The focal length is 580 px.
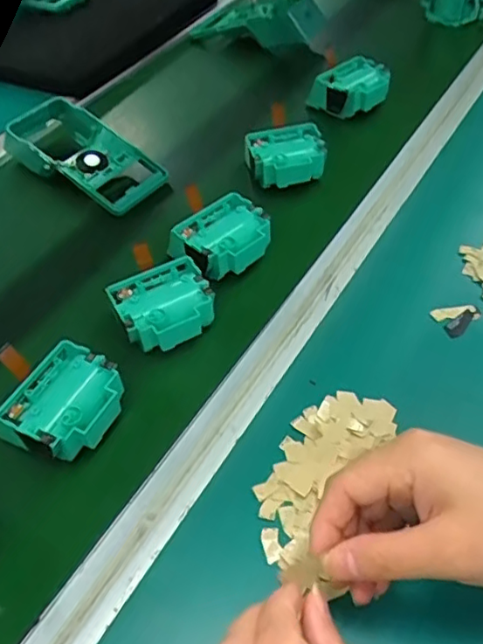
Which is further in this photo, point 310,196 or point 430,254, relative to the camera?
point 310,196

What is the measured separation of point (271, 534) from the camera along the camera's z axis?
36.3cm

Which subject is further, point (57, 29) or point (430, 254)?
point (57, 29)

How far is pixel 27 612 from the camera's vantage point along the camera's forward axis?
1.178 feet

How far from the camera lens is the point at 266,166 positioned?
563mm

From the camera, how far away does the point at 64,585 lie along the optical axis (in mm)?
355

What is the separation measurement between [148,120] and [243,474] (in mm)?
585

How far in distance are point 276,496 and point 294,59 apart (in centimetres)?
60.5

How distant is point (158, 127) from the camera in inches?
31.88

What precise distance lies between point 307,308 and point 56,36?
65.4 cm

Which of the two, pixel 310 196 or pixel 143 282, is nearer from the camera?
pixel 143 282

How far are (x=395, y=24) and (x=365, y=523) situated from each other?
786mm

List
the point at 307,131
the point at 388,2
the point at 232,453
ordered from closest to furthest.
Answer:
the point at 232,453 < the point at 307,131 < the point at 388,2

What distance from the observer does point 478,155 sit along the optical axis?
0.64 m

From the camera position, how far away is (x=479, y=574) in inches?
10.41

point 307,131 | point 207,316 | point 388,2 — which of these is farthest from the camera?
point 388,2

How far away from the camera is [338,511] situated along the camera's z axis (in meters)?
0.29

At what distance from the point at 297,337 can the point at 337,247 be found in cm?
10.8

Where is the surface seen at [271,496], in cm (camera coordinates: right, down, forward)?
(1.9, 11.2, 37.8)

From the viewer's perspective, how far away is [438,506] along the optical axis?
0.27 m

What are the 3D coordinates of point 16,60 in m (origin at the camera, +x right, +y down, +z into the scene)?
(-0.338, -0.392, 0.861)

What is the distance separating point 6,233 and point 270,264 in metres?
0.39

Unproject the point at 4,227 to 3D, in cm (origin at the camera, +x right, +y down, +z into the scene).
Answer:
(-31.2, -12.4, 76.4)
